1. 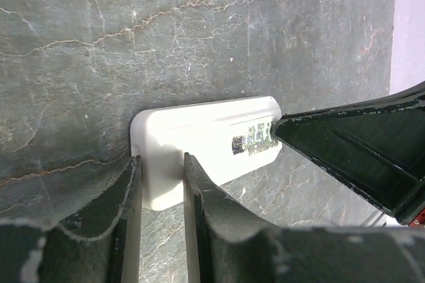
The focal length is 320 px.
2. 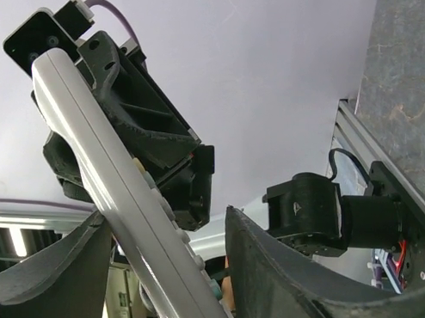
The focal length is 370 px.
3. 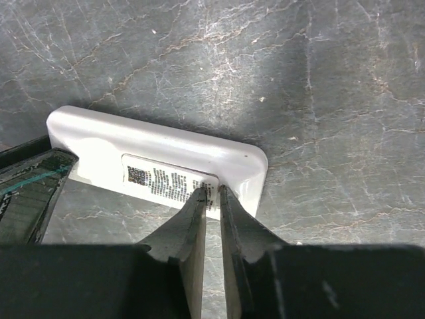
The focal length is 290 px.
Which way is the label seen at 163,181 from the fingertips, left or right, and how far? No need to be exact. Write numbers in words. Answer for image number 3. three centimetres to the left
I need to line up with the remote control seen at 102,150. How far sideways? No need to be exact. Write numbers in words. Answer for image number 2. two centimetres to the left
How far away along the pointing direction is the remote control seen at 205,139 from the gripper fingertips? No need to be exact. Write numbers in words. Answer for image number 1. two centimetres
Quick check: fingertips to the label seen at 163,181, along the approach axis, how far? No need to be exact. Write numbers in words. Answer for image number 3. one centimetre
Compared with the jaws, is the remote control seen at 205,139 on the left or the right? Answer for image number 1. right
